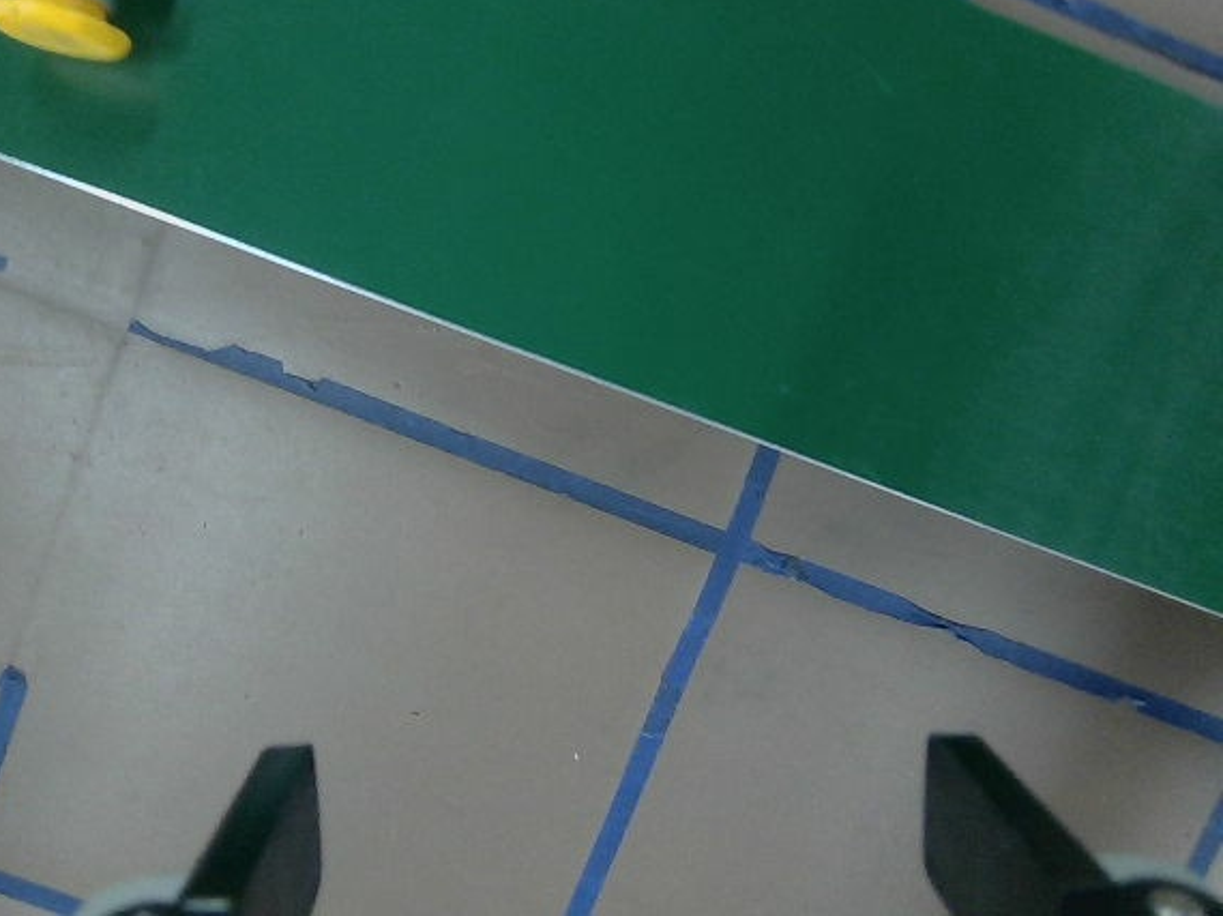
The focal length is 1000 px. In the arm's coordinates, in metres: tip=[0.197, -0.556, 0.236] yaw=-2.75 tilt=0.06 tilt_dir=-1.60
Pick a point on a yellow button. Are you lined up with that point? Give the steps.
Yellow button: at (48, 16)
Going straight down, the gripper lands at: (558, 513)
Error right in the image ≈ -0.146 m
Error up in the image ≈ 0.165 m
Image right, in the arm's axes = (cos(yaw), sin(yaw)) = (cos(-2.75), sin(-2.75)) = (-0.924, -0.382)
Image up, in the arm's axes = (-sin(yaw), cos(yaw)) = (0.382, -0.924)
Move = error right × image right + error up × image up = -0.146 × (-0.924, -0.382) + 0.165 × (0.382, -0.924) = (0.198, -0.097) m
New position = tip + move = (0.197, -0.556) + (0.198, -0.097) = (0.395, -0.653) m
Distance to move = √(0.198² + (-0.097)²) = 0.220 m
Lined up (within 0.02 m)? 0.220 ≥ 0.02, so no
